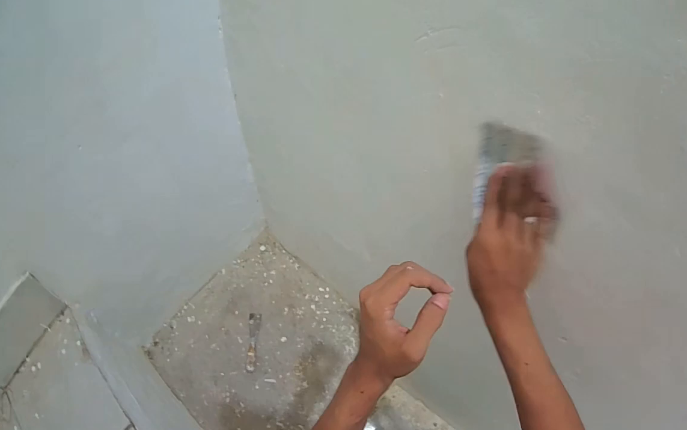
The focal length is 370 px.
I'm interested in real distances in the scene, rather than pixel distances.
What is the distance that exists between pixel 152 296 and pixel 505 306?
102.4cm

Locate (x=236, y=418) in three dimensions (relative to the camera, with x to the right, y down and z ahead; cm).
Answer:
(-32.8, 54.1, 89.3)

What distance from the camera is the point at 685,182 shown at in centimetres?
19.2

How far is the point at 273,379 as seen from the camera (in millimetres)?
949

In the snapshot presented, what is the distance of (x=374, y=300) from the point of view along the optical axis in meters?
0.321

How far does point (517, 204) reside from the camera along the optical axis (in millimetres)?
340

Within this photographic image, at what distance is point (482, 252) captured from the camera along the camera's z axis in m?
0.372

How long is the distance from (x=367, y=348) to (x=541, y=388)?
19.8 centimetres

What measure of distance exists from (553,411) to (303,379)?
0.765 m

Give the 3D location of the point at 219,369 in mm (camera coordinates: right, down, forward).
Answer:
(-381, 424, 965)

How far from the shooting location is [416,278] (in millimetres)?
320

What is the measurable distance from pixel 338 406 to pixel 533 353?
0.731 feet

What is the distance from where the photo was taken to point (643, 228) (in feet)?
0.815

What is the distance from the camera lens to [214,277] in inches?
43.82

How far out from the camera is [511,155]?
323 mm

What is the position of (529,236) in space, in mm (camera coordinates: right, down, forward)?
(190, 20, 347)

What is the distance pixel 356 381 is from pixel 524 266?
214 millimetres
